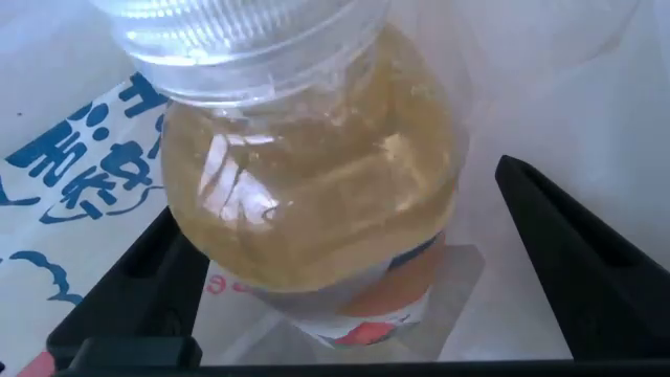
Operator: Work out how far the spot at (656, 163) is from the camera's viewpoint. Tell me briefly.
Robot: 200 mm, roughly.
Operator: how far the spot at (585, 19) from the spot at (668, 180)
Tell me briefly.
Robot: Looks like 104 mm.
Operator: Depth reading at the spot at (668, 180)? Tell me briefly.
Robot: Looks like 193 mm.
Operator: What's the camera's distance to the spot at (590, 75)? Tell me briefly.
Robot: The spot at (590, 75) sits about 214 mm away.
